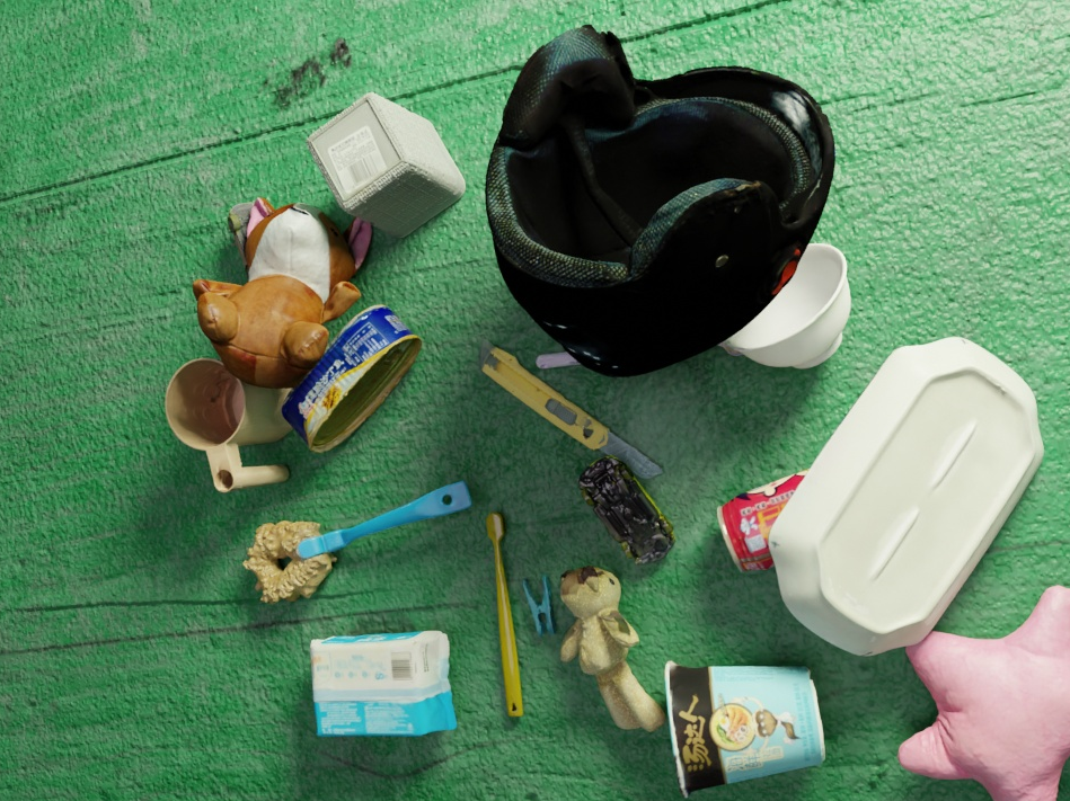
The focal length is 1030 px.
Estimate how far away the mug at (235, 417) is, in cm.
98.0
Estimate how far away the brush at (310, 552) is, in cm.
97.7
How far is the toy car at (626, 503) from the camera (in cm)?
91.8
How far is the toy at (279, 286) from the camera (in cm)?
93.1
